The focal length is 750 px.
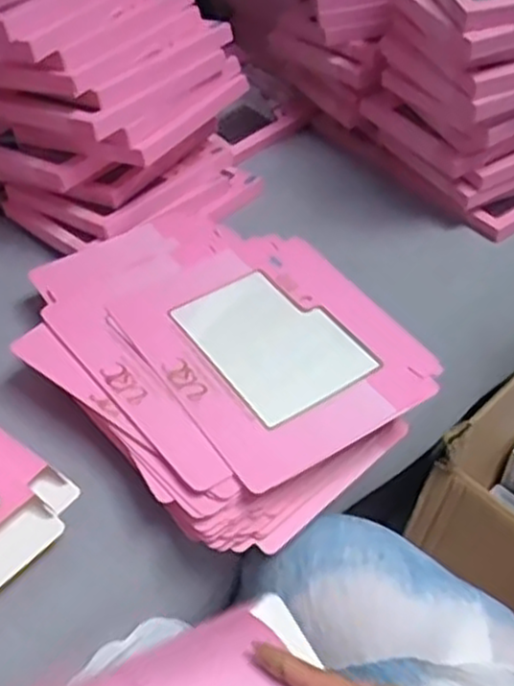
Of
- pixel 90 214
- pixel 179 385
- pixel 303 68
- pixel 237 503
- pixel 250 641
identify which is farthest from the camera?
pixel 303 68

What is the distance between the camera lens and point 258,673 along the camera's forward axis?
16.93 inches

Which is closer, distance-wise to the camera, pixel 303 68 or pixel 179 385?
pixel 179 385

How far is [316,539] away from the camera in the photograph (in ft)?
1.837

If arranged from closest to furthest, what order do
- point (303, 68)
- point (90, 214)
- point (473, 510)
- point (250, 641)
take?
point (250, 641), point (473, 510), point (90, 214), point (303, 68)

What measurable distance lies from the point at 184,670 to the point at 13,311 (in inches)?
16.49

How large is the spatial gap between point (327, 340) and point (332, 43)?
409mm

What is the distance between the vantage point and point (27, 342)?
625 mm

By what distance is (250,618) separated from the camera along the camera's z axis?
1.611ft

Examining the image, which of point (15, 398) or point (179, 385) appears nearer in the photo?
point (179, 385)

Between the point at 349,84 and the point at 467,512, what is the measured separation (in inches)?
19.20

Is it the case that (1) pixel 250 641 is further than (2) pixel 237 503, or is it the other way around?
(2) pixel 237 503

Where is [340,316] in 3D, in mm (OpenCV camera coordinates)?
(71, -22, 623)

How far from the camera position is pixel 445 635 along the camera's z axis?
0.501 metres

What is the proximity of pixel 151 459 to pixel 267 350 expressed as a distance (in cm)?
12.8

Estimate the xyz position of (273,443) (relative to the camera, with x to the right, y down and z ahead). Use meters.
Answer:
(0.012, 0.072, 0.534)

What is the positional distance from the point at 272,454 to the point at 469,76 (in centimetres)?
38.0

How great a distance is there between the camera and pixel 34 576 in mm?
535

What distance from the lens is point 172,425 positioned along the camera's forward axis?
0.550m

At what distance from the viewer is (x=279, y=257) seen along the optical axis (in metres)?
0.681

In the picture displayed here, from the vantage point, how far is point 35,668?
525 mm

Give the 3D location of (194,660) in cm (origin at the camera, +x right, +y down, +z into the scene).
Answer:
(-3.8, 19.4, 45.5)

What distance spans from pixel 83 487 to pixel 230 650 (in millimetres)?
185
